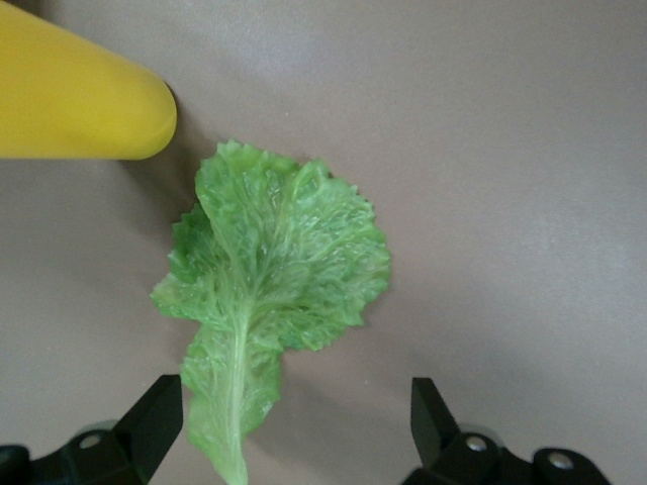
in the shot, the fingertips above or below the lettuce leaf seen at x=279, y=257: below
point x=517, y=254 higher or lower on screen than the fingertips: higher
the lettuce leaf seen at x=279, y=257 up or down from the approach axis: up
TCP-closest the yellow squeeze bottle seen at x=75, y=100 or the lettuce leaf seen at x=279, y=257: the lettuce leaf
